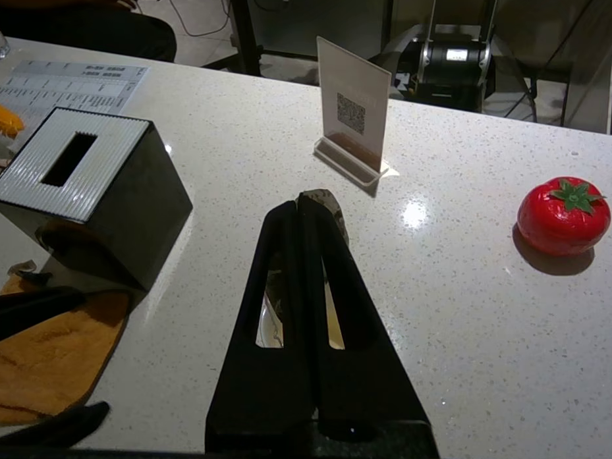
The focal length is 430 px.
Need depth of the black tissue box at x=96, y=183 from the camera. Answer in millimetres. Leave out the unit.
389
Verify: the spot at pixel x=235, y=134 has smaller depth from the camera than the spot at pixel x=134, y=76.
Yes
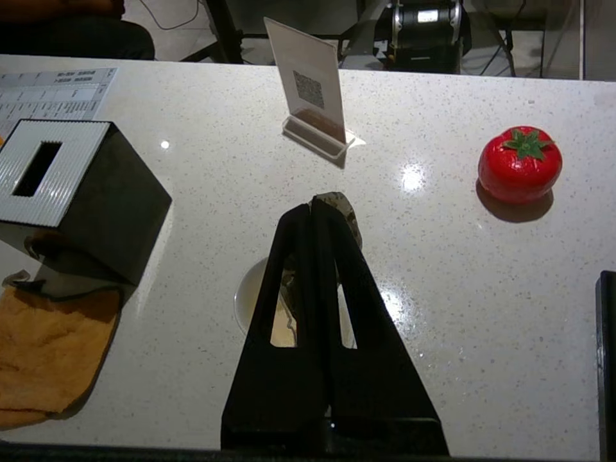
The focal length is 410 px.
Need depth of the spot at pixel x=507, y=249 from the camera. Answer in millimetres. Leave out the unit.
449
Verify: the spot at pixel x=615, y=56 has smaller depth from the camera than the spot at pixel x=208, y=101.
No
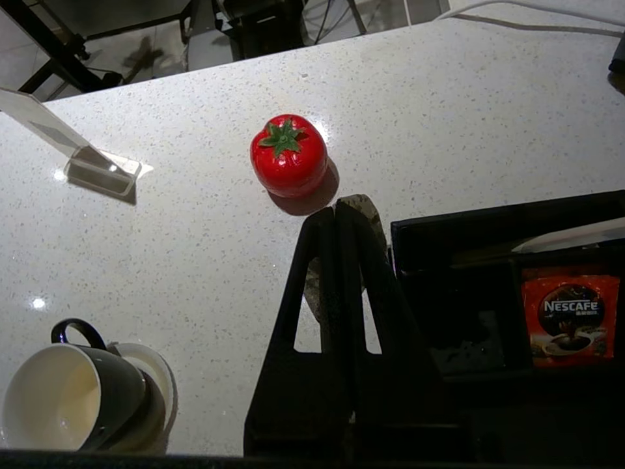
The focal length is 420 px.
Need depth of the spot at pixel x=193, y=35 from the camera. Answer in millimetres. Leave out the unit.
1392
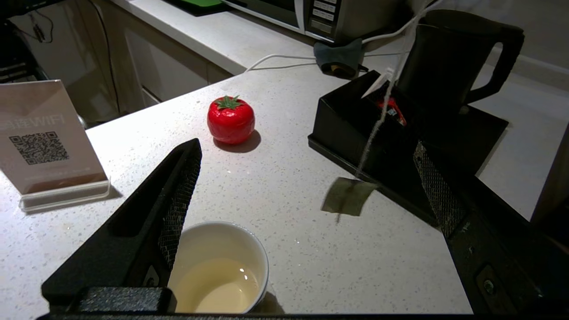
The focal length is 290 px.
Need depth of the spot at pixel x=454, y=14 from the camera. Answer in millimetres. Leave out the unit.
495
